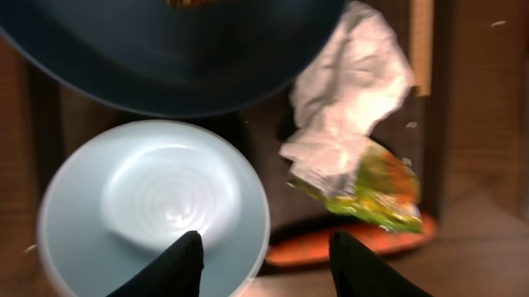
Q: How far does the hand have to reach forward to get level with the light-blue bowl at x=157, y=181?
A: around 87 mm
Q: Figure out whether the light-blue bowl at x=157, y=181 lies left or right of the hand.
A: left
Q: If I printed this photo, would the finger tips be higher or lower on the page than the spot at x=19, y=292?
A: higher
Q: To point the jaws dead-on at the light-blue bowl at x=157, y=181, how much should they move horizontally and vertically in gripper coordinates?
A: left: 76 mm, down: 30 mm
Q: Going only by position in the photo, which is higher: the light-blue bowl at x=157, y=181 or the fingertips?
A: the light-blue bowl at x=157, y=181
